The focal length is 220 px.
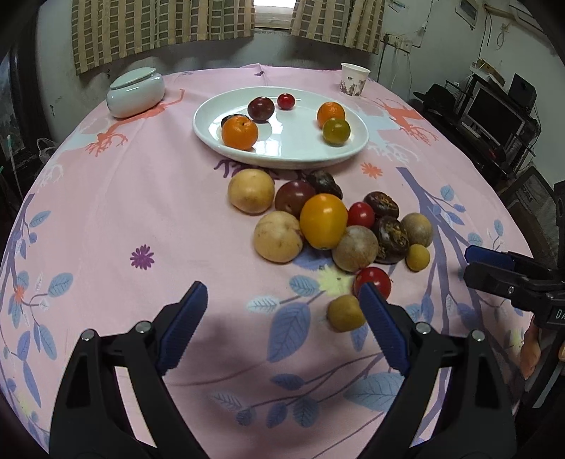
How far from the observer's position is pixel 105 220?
0.594 ft

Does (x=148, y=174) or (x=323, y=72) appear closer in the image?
(x=148, y=174)

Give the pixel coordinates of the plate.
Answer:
(283, 155)

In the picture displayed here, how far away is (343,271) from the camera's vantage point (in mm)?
182

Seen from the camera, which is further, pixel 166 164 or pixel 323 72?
pixel 323 72

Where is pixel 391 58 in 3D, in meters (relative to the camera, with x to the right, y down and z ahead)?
(0.644, -0.983, 0.879)

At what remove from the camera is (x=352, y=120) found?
31.6cm

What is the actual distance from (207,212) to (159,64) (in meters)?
1.063

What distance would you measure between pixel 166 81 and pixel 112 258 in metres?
0.546

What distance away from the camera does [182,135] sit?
0.278m

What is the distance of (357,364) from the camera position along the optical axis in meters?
0.131

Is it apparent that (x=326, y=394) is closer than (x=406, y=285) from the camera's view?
Yes

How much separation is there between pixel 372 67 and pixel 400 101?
714 millimetres

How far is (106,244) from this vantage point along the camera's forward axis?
0.165 metres

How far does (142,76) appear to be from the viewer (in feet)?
0.950

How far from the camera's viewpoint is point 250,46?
0.780 metres

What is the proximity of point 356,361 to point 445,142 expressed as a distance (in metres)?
0.494

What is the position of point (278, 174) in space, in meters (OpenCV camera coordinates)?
(-0.005, -0.057, 0.244)
